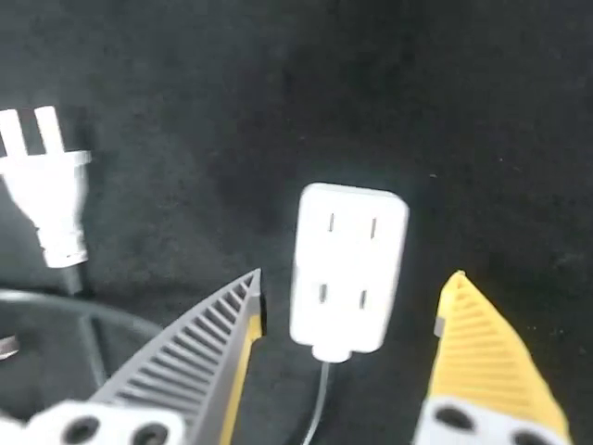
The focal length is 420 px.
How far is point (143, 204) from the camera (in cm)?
14.7
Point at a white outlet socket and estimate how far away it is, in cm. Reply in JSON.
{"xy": [349, 269], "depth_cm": 13.4}
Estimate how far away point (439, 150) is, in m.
0.138
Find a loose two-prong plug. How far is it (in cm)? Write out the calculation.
Position in the image: (45, 199)
Opposite edges: (44, 107), (44, 259)
Span in pixels = 259 - 107 = 152 px
True span ≈ 5.3 cm
Distance = focal length * true span / span in pixels = 420 * 5.3 / 152 = 14.6 cm
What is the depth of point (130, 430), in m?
0.069
